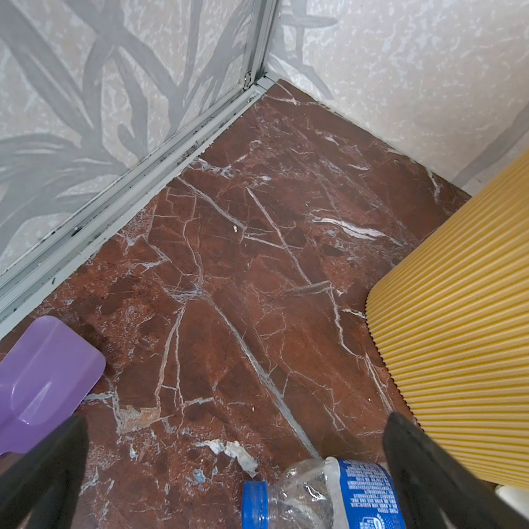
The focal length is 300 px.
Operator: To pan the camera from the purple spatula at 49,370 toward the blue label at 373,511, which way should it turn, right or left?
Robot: right
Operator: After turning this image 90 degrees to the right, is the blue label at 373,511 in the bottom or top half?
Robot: bottom
